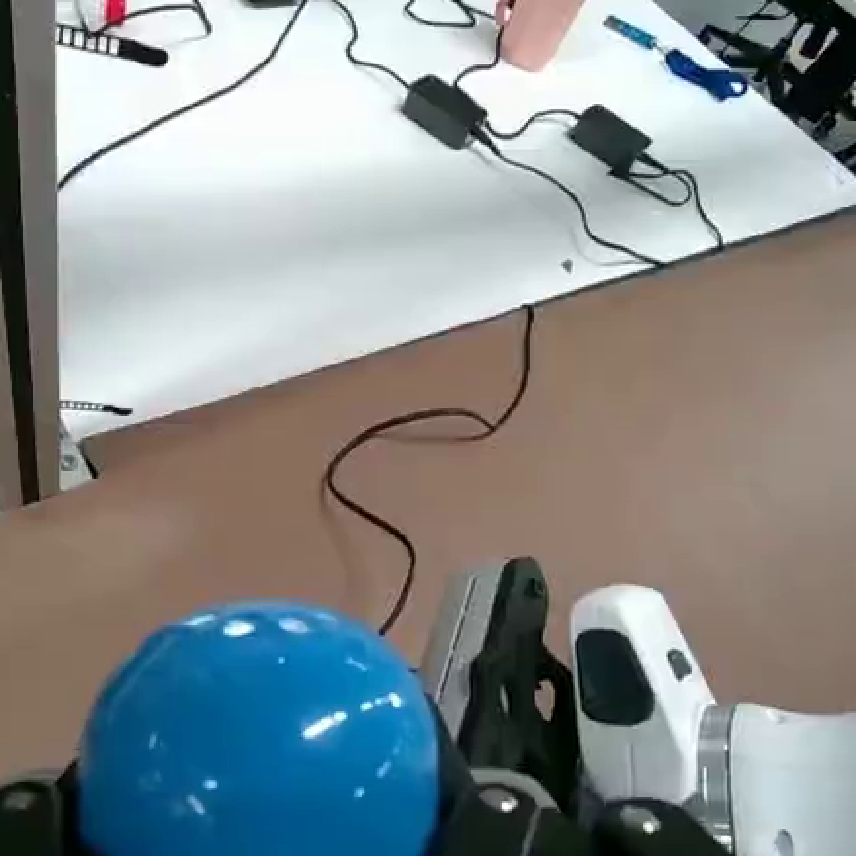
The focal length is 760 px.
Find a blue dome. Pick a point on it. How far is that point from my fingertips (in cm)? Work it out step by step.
Where the fingertips would meet: at (285, 725), depth: about 15.6 cm
Blue dome: at (258, 792), depth: about 9.9 cm
Ahead = object depth - fingertip depth = 9.9 - 15.6 = -5.7 cm
Right of the fingertips: about -0.1 cm
Down from the fingertips: about -1.0 cm
Total distance = sqrt(ahead^2 + right^2 + down^2) = sqrt((-5.7)^2 + (-0.1)^2 + (-1.0)^2) = 5.8 cm
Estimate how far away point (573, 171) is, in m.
0.89
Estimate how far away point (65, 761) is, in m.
0.40
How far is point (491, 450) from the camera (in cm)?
60.6
